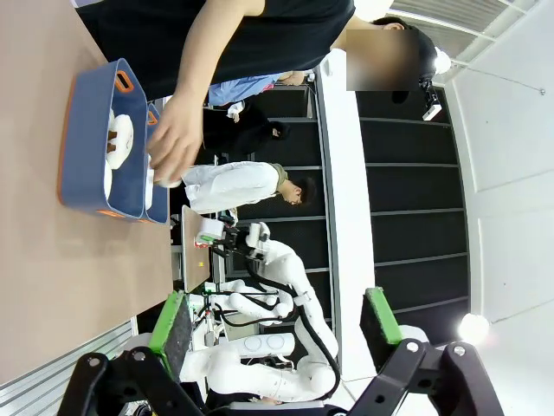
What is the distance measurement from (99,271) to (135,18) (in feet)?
1.939

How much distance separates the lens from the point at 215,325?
2325mm

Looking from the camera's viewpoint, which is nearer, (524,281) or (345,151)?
(524,281)

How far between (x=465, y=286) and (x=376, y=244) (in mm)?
1580

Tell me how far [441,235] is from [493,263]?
0.946 meters

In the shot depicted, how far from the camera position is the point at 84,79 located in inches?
17.47

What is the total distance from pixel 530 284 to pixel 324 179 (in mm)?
3055

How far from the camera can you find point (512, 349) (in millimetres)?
2633

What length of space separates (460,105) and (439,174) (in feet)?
3.620

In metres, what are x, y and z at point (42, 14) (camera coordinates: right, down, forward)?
(-0.359, -0.304, 0.310)

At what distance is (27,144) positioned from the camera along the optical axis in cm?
33.3

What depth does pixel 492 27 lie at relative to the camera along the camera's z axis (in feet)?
8.804

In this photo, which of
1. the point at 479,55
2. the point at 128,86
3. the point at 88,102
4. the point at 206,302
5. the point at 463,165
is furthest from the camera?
the point at 463,165

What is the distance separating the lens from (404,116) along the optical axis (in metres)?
4.220

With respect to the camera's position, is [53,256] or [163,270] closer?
[53,256]

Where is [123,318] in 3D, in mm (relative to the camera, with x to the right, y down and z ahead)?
(-358, 247, 645)

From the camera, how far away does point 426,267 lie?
4.048 meters

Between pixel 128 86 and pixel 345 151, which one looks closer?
pixel 128 86

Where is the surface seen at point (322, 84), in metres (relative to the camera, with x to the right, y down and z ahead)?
(0.674, -1.884, 4.325)

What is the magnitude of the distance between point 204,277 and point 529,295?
10.915 feet

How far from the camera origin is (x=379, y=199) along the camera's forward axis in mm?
4152

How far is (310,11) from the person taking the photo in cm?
62.2

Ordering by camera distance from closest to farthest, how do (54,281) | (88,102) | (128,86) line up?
(54,281) < (88,102) < (128,86)
